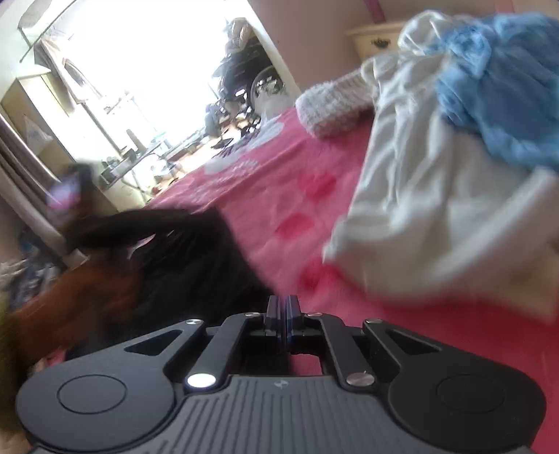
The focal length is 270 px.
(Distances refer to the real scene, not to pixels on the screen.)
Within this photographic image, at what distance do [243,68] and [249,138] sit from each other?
1402 mm

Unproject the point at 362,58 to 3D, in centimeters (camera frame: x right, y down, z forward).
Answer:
(43.2, -88.8, 118.5)

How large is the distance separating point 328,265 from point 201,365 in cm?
18.4

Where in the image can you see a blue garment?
(510, 97)

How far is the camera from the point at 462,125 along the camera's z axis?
0.180 metres

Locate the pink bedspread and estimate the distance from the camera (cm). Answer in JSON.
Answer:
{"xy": [284, 191], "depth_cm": 36.3}

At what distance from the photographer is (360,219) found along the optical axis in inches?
7.68

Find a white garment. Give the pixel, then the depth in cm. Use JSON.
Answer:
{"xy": [429, 213], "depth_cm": 17.3}

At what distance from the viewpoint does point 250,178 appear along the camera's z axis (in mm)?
422

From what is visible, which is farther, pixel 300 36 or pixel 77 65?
pixel 77 65

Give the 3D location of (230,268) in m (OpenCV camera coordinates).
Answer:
(-0.053, 0.045, 0.290)

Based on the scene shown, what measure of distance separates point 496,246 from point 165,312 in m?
0.328

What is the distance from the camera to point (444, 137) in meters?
0.189

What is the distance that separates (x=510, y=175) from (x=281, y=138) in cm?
40.3

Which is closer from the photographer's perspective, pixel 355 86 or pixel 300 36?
pixel 355 86

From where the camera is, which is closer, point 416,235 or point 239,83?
point 416,235

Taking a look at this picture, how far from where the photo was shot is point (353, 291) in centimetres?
20.1

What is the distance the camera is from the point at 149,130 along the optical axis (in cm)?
224.4

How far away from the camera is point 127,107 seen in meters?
2.088

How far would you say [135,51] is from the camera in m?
1.873
